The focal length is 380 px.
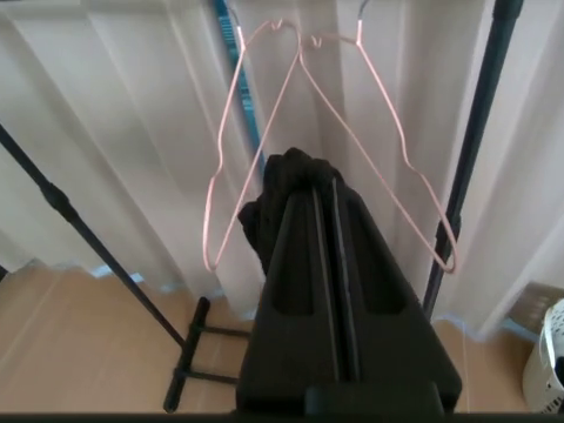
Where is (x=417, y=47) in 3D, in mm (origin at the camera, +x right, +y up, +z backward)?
(216, 260, -596)

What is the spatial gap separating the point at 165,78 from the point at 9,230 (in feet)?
3.871

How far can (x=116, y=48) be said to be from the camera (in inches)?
26.98

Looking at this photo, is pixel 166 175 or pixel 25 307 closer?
pixel 166 175

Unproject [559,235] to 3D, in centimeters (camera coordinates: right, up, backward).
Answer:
(62.0, -5.4, -82.1)

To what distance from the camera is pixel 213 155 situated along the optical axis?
906 millimetres

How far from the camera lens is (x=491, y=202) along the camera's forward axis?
0.858 m

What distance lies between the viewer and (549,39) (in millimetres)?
556

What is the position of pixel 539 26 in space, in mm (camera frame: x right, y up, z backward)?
(379, 272, -542)

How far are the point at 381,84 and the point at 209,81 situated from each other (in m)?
0.307

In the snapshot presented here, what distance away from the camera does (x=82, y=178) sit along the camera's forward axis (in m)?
1.103

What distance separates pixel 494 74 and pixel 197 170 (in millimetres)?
693

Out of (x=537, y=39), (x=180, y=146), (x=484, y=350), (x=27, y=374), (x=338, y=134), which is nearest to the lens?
(x=537, y=39)

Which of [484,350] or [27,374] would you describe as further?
[27,374]

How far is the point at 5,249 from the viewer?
5.451ft

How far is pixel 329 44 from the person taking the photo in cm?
59.2

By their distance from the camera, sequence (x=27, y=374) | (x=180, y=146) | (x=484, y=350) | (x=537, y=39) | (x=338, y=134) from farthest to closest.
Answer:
(x=27, y=374), (x=484, y=350), (x=180, y=146), (x=338, y=134), (x=537, y=39)

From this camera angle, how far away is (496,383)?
115.7cm

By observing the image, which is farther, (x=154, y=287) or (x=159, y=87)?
(x=154, y=287)

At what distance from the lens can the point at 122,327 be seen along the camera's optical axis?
1.537 metres

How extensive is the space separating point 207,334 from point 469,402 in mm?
914

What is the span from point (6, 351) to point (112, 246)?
0.691m

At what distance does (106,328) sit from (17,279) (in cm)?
61.1
